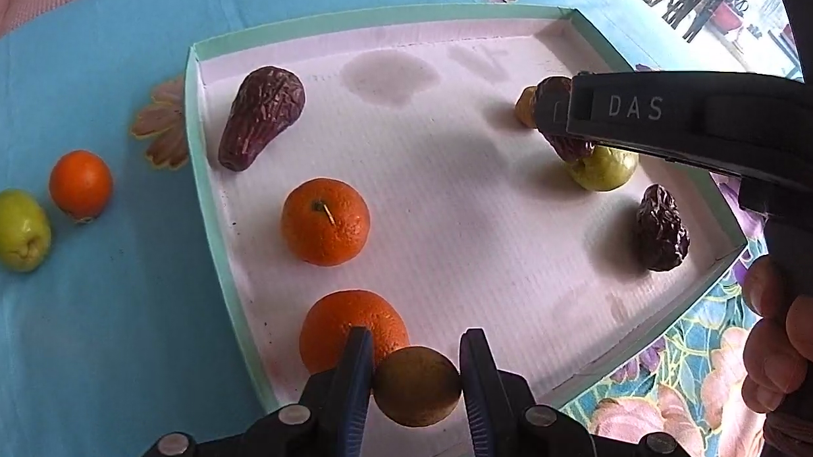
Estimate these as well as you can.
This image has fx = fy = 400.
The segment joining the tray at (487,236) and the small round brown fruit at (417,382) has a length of 11 cm.
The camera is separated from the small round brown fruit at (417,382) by 11 cm.
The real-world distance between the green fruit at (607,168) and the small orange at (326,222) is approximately 15 cm.
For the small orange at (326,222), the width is 4 cm.
